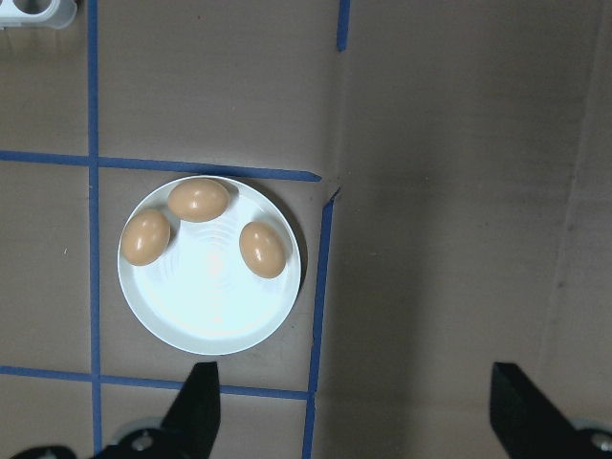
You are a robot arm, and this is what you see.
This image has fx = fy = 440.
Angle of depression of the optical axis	79°
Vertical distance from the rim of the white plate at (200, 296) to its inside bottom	1.0 cm
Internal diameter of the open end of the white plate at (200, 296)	17.3 cm
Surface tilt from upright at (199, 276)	89°
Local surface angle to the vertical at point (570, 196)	90°
